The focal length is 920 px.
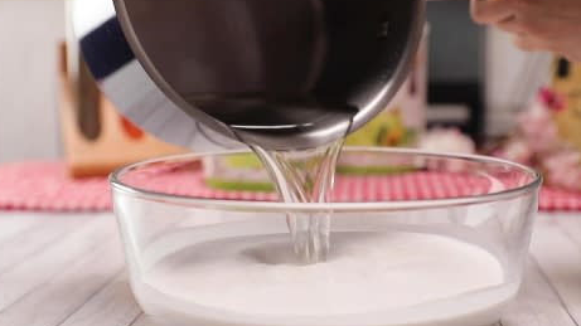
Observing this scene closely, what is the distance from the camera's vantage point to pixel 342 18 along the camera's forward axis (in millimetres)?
867

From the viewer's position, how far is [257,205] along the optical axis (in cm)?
54

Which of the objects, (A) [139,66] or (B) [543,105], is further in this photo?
(B) [543,105]

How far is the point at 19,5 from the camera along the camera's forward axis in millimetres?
1872

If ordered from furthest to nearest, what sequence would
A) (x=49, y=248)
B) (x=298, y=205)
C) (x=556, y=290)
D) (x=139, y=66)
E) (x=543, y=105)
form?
1. (x=543, y=105)
2. (x=49, y=248)
3. (x=556, y=290)
4. (x=139, y=66)
5. (x=298, y=205)

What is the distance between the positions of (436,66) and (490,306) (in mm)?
1193

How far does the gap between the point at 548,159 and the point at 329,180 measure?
72 cm

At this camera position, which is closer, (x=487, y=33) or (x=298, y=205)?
(x=298, y=205)

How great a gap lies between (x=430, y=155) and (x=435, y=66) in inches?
39.1

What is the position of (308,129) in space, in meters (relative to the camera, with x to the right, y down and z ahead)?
(0.01, -0.03, 0.76)

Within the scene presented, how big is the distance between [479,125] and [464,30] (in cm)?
18

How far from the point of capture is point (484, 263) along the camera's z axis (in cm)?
64

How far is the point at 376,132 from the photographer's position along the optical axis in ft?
4.71

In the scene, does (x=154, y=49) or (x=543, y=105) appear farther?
(x=543, y=105)

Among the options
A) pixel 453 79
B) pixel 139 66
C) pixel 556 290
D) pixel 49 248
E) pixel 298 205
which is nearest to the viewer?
pixel 298 205

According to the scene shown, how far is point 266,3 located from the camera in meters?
0.91

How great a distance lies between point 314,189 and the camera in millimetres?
729

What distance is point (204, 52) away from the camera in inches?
33.9

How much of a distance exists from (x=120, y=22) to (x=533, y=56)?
128 cm

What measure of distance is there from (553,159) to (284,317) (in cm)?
89

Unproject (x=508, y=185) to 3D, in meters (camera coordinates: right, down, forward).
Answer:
(0.17, 0.02, 0.73)

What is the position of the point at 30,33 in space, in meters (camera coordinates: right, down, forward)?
(-0.52, -0.26, 1.88)

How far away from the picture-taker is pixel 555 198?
4.18ft
